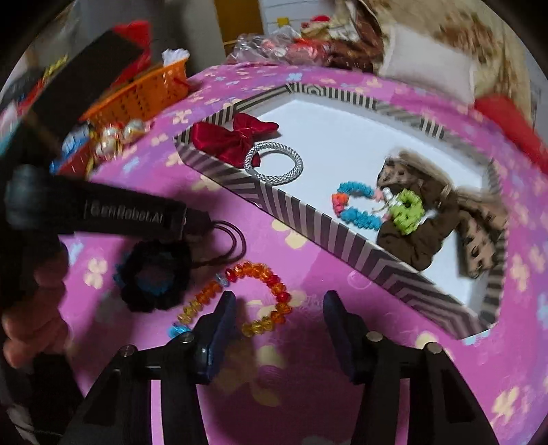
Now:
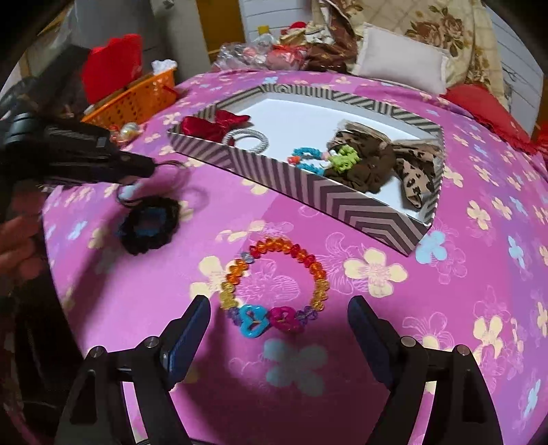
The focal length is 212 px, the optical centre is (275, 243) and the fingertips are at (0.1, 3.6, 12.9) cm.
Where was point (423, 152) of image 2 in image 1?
[493, 216]
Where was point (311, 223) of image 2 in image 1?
[363, 299]
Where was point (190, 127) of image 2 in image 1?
[204, 138]
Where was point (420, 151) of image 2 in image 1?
[490, 212]
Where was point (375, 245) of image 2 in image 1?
[429, 328]
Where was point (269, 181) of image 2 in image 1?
[309, 232]
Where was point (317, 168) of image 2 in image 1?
[371, 218]
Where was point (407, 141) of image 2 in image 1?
[473, 192]
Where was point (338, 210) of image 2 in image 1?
[399, 290]
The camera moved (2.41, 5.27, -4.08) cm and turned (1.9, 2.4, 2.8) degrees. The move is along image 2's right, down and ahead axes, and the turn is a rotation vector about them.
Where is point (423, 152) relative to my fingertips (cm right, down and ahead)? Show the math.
Same point in image 1: (493, 216)
Lens distortion: too large to triangulate
Depth by eye ~ 13.5 cm
Right of the camera ~ 12.5 cm
Down from the camera ~ -7.7 cm
Offset = (right, down, depth) - fingertips = (12.5, -7.7, 13.5) - (0.1, 3.6, 12.9) = (12.4, -11.3, 0.6) cm
Between the fingers? no
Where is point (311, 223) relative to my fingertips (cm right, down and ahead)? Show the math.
Same point in image 1: (363, 299)
Lens distortion: small
With the camera's turn undone = (363, 299) rotated by (-1.9, -2.4, -2.8) degrees = (356, 301)
Disparity in y = 301 - 223 = 78 px
Pixels from centre = 301 - 243 = 58 px
Depth = (focal length * move down - pixels from centre * move ahead) / disparity = (212 * 5.27 - 58 * (-4.08)) / 78 = (1117.24 - (-236.64)) / 78 = 1353.88 / 78 = 17.4 cm
Right of the camera = (x - centre x) * depth / focal length = (311 - 275) * 17.4 / 212 = 3.0 cm
Down from the camera = (y - centre y) * depth / focal length = (223 - 243) * 17.4 / 212 = -1.6 cm
Offset = (right, down, depth) - fingertips = (3.0, -1.6, 17.4) - (0.1, 3.6, 12.9) = (2.9, -5.2, 4.5) cm
Between the fingers? no
